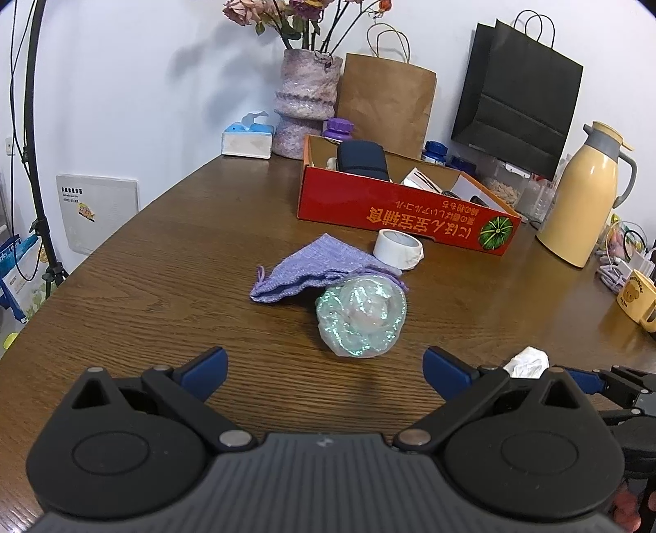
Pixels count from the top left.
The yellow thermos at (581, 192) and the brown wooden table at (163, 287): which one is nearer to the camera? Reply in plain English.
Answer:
Pretty sure it's the brown wooden table.
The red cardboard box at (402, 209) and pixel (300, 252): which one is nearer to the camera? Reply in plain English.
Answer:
Pretty sure it's pixel (300, 252).
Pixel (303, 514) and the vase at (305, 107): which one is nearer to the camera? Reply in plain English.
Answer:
Pretty sure it's pixel (303, 514).
